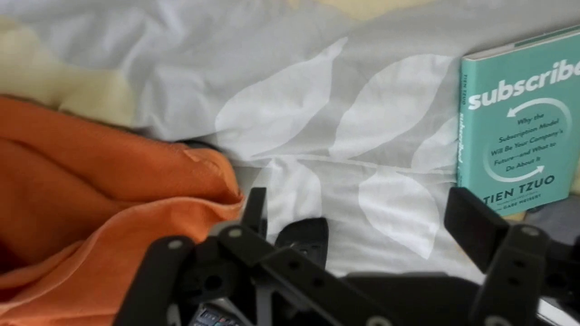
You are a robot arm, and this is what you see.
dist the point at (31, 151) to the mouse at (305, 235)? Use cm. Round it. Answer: 29
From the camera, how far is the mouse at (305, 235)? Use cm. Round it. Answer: 40
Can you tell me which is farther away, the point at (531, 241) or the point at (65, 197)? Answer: point at (65, 197)
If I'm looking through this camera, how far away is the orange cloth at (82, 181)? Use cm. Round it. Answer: 32
